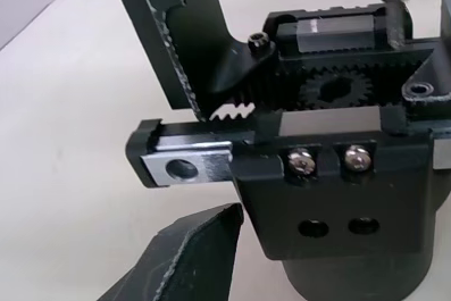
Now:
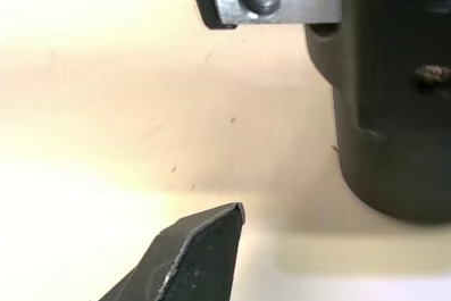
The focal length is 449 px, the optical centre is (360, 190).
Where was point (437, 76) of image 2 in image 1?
[311, 224]
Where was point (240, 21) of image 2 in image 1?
[170, 183]
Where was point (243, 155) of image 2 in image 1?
hidden
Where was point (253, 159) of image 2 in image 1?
hidden
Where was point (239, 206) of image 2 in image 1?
out of view
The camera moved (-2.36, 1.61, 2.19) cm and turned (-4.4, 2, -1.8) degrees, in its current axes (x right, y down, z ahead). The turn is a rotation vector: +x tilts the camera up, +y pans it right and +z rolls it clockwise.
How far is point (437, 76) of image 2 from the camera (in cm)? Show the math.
In image 1: (311, 224)
Lens distortion: small
Corrected for the turn = (311, 224) rotated by (4.4, -2, 1.8) degrees = (295, 188)
Parallax in x = 295 − 437 = -142 px
Pixels from centre = 295 − 360 = -65 px
Depth = (focal length × move right − pixels from centre × move ahead) / parallax = (449 × (-2.36) − (-65) × 2.19) / (-142) = (-1059.64 − (-142.35)) / (-142) = -917.29 / (-142) = 6.5 cm
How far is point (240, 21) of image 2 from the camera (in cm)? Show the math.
In image 1: (170, 183)
Lens distortion: small
Corrected for the turn = (170, 183) rotated by (4.4, -2, 1.8) degrees = (151, 142)
Parallax in y = 142 − 21 = 121 px
Pixels from centre = 142 − 190 = -48 px
Depth = (focal length × move down − pixels from centre × move ahead) / parallax = (449 × 1.61 − (-48) × 2.19) / 121 = (722.89 − (-105.12)) / 121 = 828.01 / 121 = 6.8 cm
